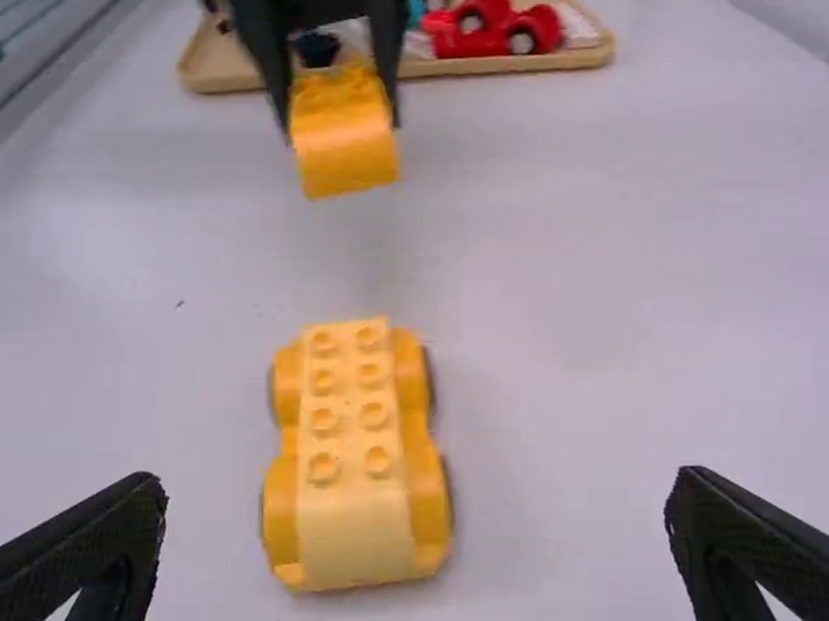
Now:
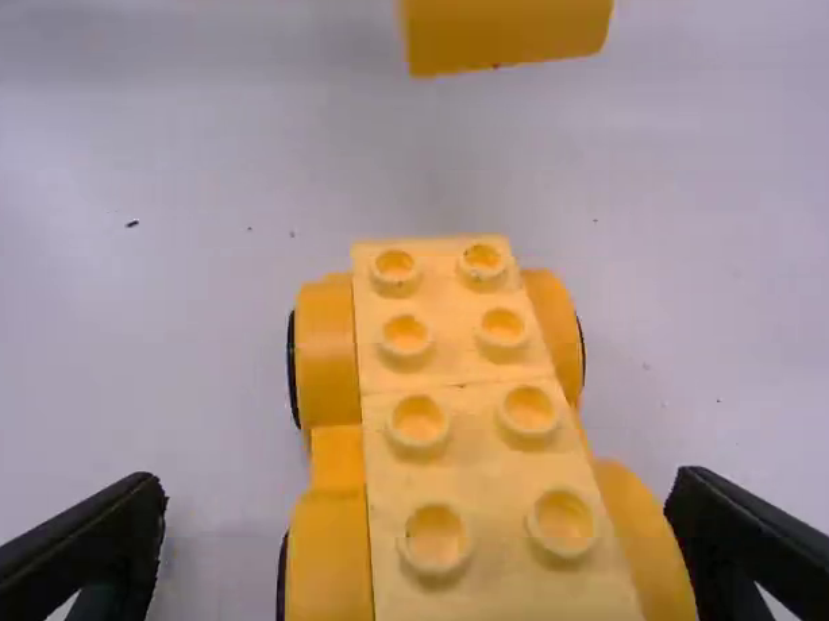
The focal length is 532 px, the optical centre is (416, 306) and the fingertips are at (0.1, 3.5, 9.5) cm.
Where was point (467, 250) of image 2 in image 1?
[359, 330]
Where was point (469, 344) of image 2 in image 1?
[353, 382]
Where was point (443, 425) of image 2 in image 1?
[334, 421]
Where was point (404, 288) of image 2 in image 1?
[324, 353]
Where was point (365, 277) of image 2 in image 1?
[306, 348]
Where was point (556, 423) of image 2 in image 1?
[386, 417]
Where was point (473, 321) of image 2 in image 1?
[356, 370]
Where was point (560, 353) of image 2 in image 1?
[406, 384]
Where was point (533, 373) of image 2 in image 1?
[380, 395]
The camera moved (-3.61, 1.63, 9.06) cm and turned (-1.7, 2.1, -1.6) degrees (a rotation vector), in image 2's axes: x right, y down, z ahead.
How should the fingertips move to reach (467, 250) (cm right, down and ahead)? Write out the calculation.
Match in image 1: (359, 330)
Lens distortion: small
Corrected for the turn = (359, 330) rotated by (1.7, -2.1, 1.6) degrees = (339, 312)
Parallax in x = 339 - 467 = -128 px
Pixels from centre = 339 - 416 = -77 px
Depth = (focal length * move right - pixels from centre * move ahead) / parallax = (532 * (-3.61) - (-77) * 9.06) / (-128) = (-1920.52 - (-697.62)) / (-128) = -1222.9 / (-128) = 9.6 cm
Right of the camera = (x - centre x) * depth / focal length = (467 - 416) * 9.6 / 532 = 0.9 cm
Down from the camera = (y - centre y) * depth / focal length = (250 - 306) * 9.6 / 532 = -1.0 cm
From the fingertips = (right, down, depth) - fingertips = (0.9, -1.0, 9.6) - (0.1, 3.5, 9.5) = (0.8, -4.5, 0.1) cm
Between the fingers? no
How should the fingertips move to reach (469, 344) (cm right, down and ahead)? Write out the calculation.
Match in image 1: (353, 382)
Lens distortion: small
Corrected for the turn = (353, 382) rotated by (1.7, -2.1, 1.6) degrees = (332, 364)
Parallax in x = 332 - 469 = -137 px
Pixels from centre = 332 - 416 = -84 px
Depth = (focal length * move right - pixels from centre * move ahead) / parallax = (532 * (-3.61) - (-84) * 9.06) / (-137) = (-1920.52 - (-761.04)) / (-137) = -1159.48 / (-137) = 8.5 cm
Right of the camera = (x - centre x) * depth / focal length = (469 - 416) * 8.5 / 532 = 0.8 cm
Down from the camera = (y - centre y) * depth / focal length = (344 - 306) * 8.5 / 532 = 0.6 cm
From the fingertips = (right, down, depth) - fingertips = (0.8, 0.6, 8.5) - (0.1, 3.5, 9.5) = (0.7, -2.9, -1.0) cm
Between the fingers? no
